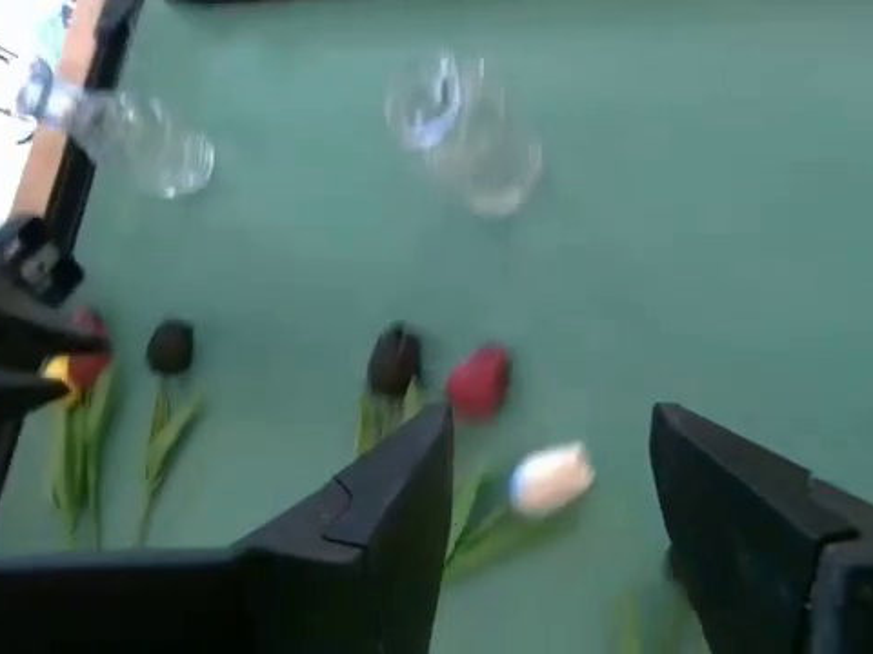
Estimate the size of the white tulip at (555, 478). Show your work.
Real span ≈ 4.6 cm
Opposite edges: (510, 494), (591, 467)
Apparent span = √((591 - 510)² + (494 - 467)²) = 85 px
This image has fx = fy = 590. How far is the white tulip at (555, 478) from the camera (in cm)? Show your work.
Depth = focal length · real span / apparent span = 590 · 4.6 / 85 = 31.9 cm
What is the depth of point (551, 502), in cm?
32.0
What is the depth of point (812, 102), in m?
0.321
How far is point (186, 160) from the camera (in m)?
0.502
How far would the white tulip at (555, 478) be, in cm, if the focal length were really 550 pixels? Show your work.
Depth = focal length · real span / apparent span = 550 · 4.6 / 85 = 29.8 cm
